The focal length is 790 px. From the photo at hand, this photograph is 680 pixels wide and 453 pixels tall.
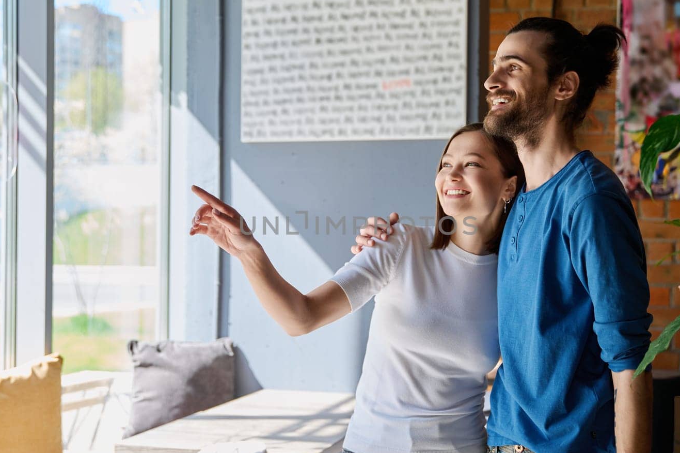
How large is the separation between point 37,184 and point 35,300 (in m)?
0.45

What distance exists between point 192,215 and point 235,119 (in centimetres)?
52

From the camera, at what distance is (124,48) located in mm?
3689

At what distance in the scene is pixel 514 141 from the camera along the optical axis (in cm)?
162

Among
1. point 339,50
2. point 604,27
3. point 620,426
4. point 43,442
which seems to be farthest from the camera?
point 339,50

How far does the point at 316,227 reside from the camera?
3.27m

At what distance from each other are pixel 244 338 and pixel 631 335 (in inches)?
89.3

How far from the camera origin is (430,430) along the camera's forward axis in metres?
1.63

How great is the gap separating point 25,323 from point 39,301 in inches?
4.0

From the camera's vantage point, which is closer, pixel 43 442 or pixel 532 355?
pixel 532 355

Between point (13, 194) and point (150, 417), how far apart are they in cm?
107

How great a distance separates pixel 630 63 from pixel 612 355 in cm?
330

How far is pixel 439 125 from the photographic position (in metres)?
3.11

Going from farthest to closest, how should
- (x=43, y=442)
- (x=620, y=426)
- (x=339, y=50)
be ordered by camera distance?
(x=339, y=50) > (x=43, y=442) > (x=620, y=426)

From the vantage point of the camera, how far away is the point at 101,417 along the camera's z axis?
11.3 feet

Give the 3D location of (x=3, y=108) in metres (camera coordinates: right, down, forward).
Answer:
(-1.27, -0.45, 3.00)

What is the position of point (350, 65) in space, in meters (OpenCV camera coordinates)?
(0.04, -0.66, 3.20)

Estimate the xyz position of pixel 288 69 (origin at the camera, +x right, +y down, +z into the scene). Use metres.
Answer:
(-0.21, -0.65, 3.27)

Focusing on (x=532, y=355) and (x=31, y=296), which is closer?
(x=532, y=355)

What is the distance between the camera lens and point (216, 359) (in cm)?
332

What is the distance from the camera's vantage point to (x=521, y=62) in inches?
62.9

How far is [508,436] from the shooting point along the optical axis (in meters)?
1.49
